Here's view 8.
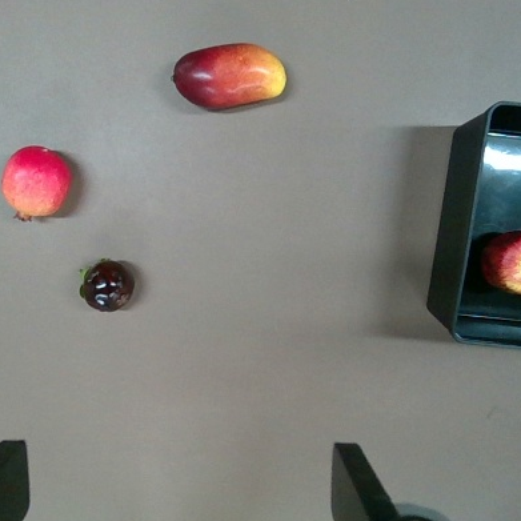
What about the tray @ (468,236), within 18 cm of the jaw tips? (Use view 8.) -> no
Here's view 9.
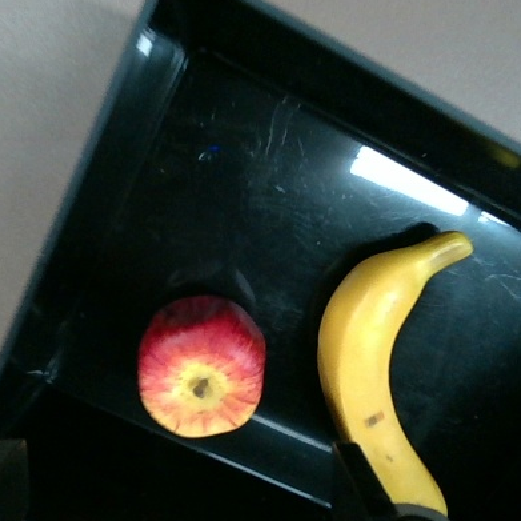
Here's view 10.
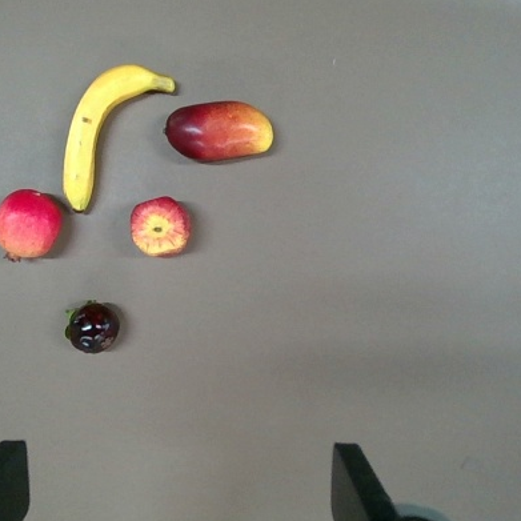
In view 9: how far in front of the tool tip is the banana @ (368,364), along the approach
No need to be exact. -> 12 cm
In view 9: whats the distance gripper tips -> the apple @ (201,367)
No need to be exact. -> 9 cm
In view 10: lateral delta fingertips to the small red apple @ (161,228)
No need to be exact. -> left: 5 cm
